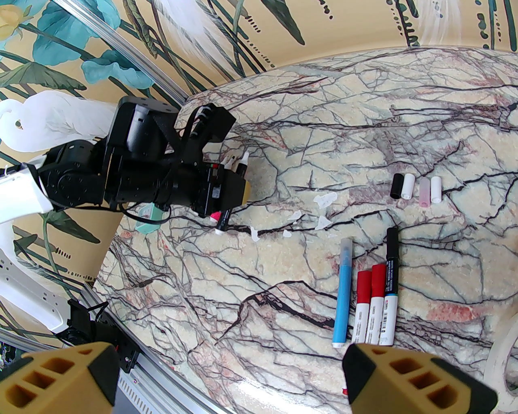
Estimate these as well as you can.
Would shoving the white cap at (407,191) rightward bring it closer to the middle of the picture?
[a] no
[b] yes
a
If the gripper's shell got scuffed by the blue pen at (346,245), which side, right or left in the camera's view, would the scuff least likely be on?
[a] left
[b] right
a
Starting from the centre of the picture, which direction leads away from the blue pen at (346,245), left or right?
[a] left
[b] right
a
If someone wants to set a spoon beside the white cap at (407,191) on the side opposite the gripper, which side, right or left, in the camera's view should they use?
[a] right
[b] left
a
